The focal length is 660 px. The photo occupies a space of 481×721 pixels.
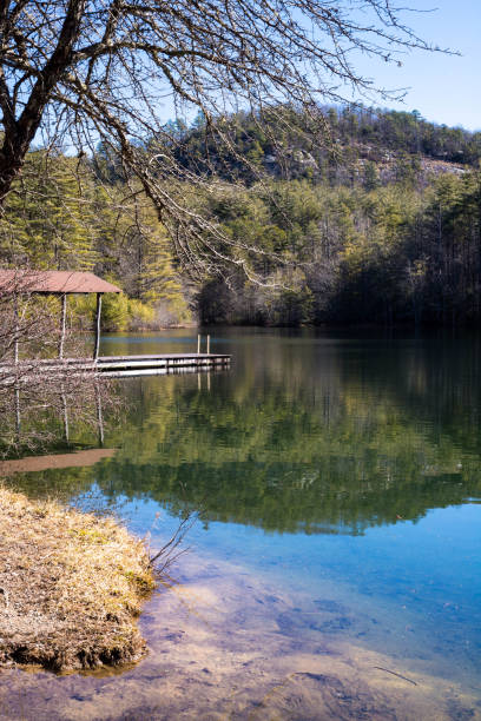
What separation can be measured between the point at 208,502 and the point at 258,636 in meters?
4.32

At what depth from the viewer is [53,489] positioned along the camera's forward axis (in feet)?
30.2

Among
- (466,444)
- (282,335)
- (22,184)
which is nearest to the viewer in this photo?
(22,184)

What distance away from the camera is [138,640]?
4.29 m

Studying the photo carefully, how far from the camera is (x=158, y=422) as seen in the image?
15539 mm

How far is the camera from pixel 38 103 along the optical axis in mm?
4336

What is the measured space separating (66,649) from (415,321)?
203ft

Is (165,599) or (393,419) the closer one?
(165,599)

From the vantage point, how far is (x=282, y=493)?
965 cm

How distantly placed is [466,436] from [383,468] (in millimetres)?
3395

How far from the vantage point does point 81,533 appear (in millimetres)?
5688

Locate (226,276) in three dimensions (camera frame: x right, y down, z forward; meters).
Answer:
(-0.11, -0.71, 5.55)

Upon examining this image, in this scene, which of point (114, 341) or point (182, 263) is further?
point (114, 341)

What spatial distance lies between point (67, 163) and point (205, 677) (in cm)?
403

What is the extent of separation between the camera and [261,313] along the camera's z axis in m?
72.6

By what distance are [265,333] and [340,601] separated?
165 ft

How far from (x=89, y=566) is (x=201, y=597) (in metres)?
1.09

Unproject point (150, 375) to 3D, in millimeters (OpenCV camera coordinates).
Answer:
(-3610, 590, 26453)

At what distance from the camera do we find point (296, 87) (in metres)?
4.60

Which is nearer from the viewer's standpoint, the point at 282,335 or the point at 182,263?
the point at 182,263

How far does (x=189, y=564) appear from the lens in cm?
648

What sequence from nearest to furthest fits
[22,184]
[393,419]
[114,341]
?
1. [22,184]
2. [393,419]
3. [114,341]

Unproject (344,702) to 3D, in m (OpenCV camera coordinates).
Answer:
(0.63, 2.06, 3.97)
